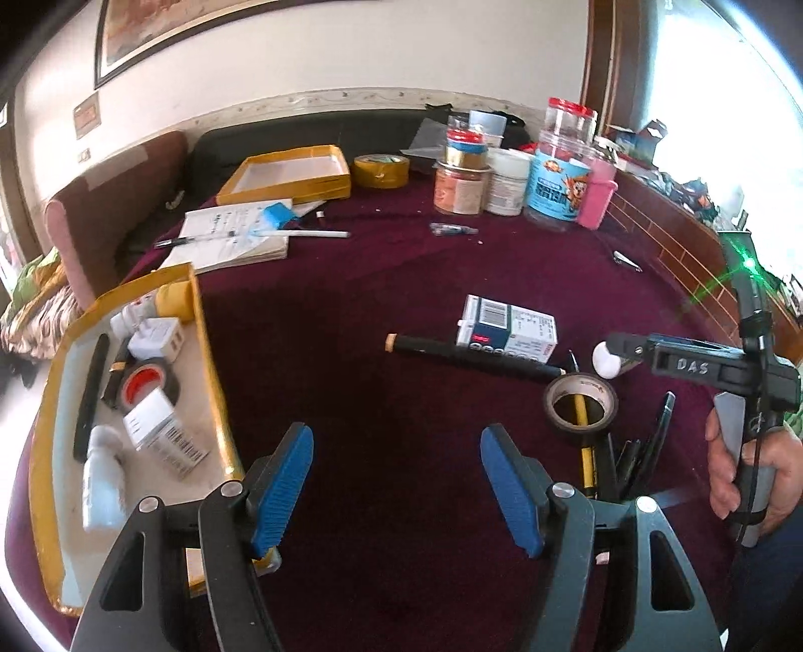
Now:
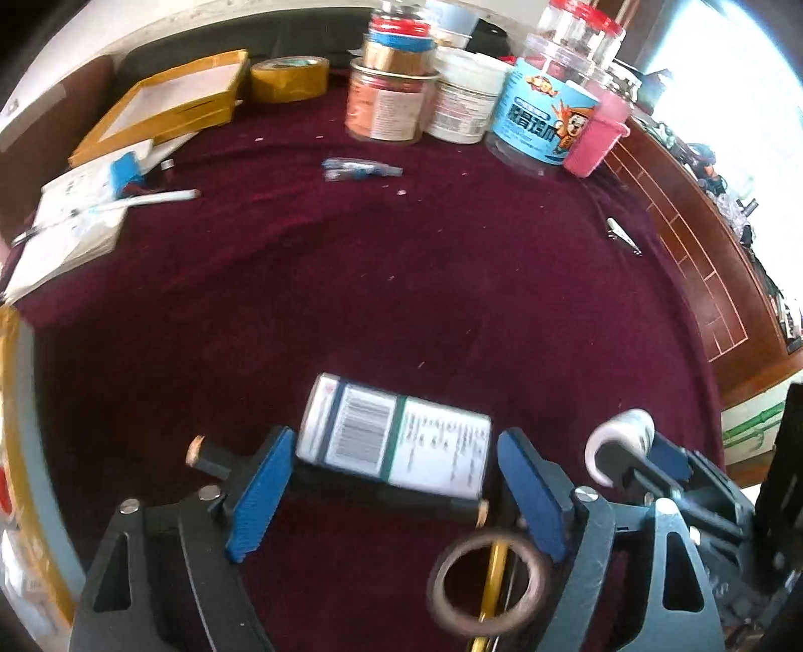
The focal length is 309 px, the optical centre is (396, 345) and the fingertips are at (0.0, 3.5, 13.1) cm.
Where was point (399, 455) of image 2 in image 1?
[514, 323]
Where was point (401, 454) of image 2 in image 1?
[514, 323]
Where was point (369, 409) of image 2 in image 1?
[495, 306]
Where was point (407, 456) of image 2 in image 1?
[517, 323]
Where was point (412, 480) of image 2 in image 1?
[521, 334]
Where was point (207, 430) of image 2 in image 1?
[394, 337]
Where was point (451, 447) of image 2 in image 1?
[537, 323]
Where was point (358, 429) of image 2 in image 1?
[492, 312]
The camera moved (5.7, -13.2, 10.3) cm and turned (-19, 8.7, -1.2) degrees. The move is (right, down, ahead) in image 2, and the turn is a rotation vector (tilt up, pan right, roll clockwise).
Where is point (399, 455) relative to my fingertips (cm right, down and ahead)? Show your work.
Match in image 1: (514, 323)
Lens distortion: small
Without the rotation = (514, 323) rotated by (19, -8.7, 1.2) degrees = (471, 219)
Parallax in y = 219 - 455 = -236 px
Pixels from centre = 219 - 345 = -126 px
Depth = (focal length * move down - pixels from centre * move ahead) / parallax = (309 * (-13.2) - (-126) * 10.3) / (-236) = (-4078.8 - (-1297.8)) / (-236) = -2781 / (-236) = 11.8 cm
Right of the camera: about 0.1 cm
Down from the camera: about 4.4 cm
From the fingertips = (right, down, depth) - fingertips = (0.1, 4.4, 11.8) - (0.0, 3.5, 13.1) = (0.1, 0.9, -1.3) cm
If I closed now, would that point be between the fingertips? yes
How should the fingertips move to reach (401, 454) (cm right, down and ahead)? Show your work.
Match in image 1: (514, 323)
Lens distortion: small
Without the rotation = (514, 323) rotated by (19, -8.7, 1.2) degrees = (471, 219)
Parallax in y = 219 - 454 = -235 px
Pixels from centre = 219 - 345 = -126 px
Depth = (focal length * move down - pixels from centre * move ahead) / parallax = (309 * (-13.2) - (-126) * 10.3) / (-235) = (-4078.8 - (-1297.8)) / (-235) = -2781 / (-235) = 11.8 cm
Right of the camera = (x - centre x) * depth / focal length = (401 - 396) * 11.8 / 309 = 0.2 cm
Down from the camera = (y - centre y) * depth / focal length = (454 - 345) * 11.8 / 309 = 4.2 cm
From the fingertips = (right, down, depth) - fingertips = (0.2, 4.2, 11.8) - (0.0, 3.5, 13.1) = (0.2, 0.7, -1.3) cm
If I closed now, would that point be between the fingertips? yes
